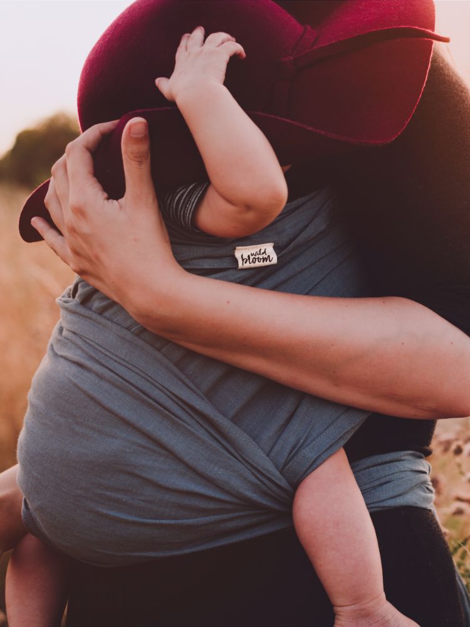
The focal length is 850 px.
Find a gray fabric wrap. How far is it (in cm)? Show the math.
Pixel: (190, 417)
Edge pixels: (24, 517), (365, 295)
Span in pixels = √((365 - 24)² + (517 - 295)²) = 407 px
Real span ≈ 35.0 cm
Depth = focal length × real span / span in pixels = 850 × 35.0 / 407 = 73.1 cm
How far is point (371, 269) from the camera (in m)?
0.772
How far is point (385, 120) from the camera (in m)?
0.692
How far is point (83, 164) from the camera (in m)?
0.750
